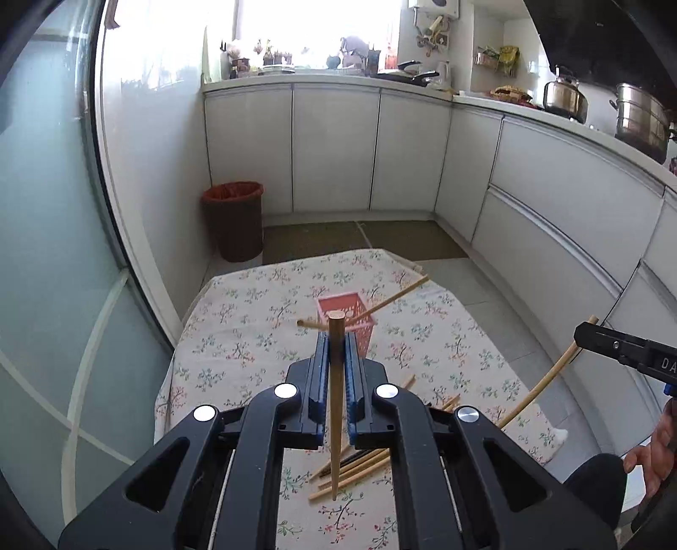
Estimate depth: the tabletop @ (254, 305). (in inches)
about 20.8 in
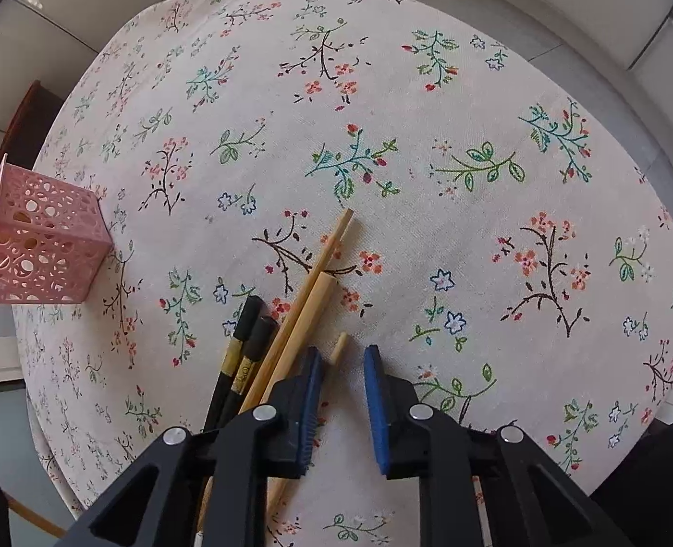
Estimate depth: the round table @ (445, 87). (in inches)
about 4.9 in
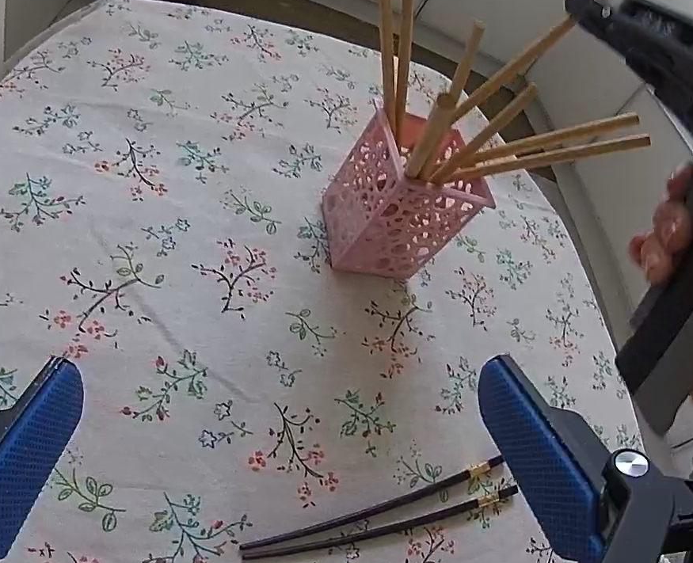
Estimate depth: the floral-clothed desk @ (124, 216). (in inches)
about 11.3 in
